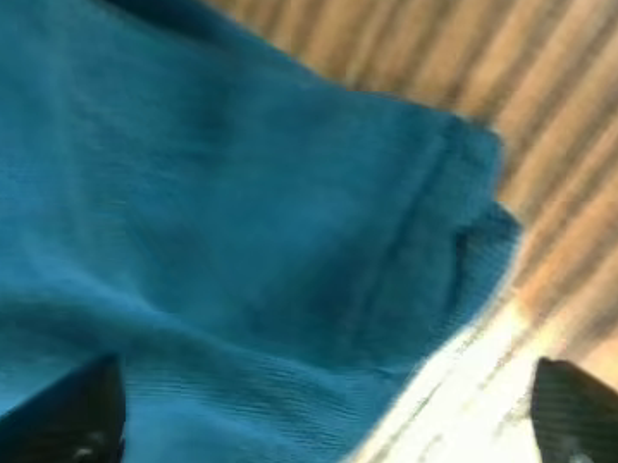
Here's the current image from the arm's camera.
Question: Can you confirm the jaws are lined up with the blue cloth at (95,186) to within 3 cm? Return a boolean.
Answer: false

